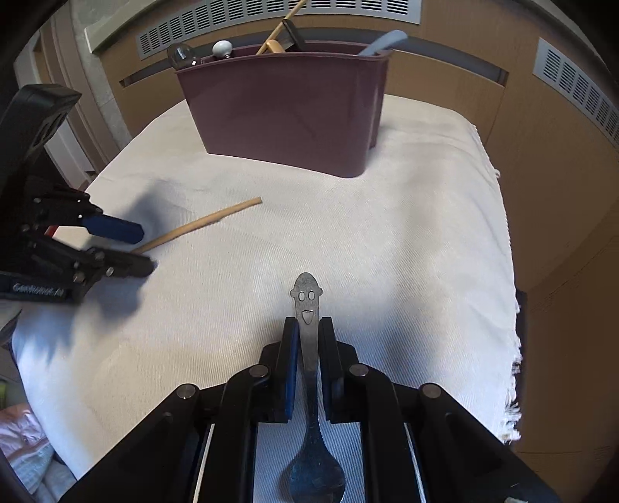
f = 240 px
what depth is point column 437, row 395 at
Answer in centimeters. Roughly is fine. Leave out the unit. 6
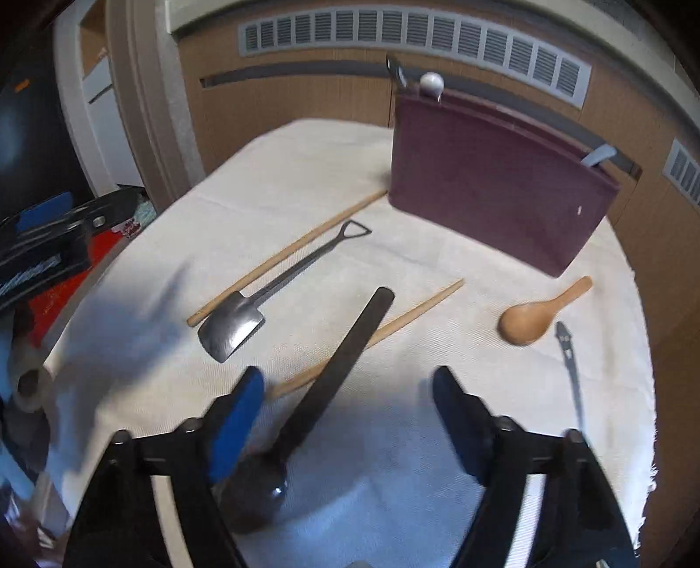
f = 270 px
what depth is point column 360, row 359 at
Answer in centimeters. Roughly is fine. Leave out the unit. 14
